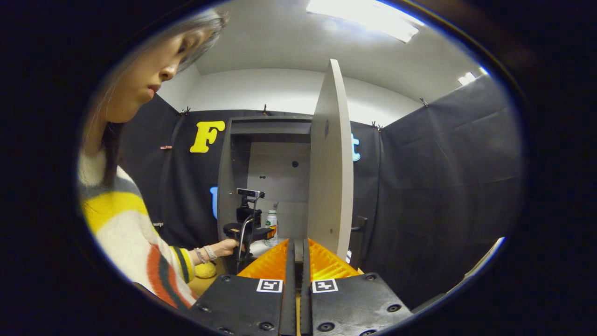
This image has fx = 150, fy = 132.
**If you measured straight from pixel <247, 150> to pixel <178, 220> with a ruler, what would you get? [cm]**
About 80.8 cm.

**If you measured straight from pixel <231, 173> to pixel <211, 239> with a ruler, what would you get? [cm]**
About 65.1 cm.

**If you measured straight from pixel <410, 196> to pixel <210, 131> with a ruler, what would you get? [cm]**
About 148.4 cm.

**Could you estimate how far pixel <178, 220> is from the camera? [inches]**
About 30.7 in.

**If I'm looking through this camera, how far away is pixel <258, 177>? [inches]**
About 31.1 in.

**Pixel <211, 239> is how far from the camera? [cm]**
About 81.0 cm.

